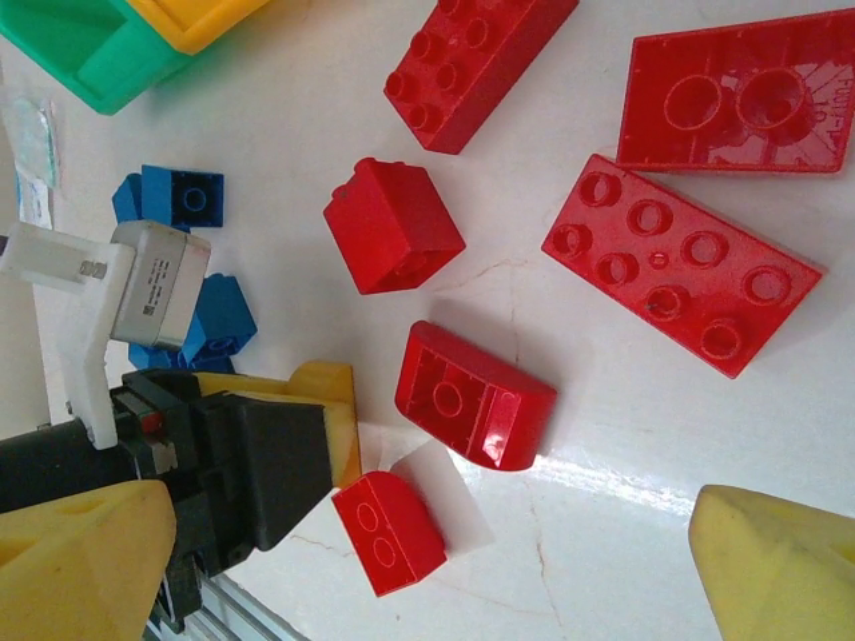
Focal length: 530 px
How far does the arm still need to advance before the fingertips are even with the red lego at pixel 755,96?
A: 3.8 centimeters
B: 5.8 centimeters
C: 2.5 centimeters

B

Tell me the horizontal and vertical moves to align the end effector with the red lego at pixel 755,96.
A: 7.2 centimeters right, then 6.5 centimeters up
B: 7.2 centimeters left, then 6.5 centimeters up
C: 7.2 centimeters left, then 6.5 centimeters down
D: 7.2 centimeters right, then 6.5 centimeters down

A

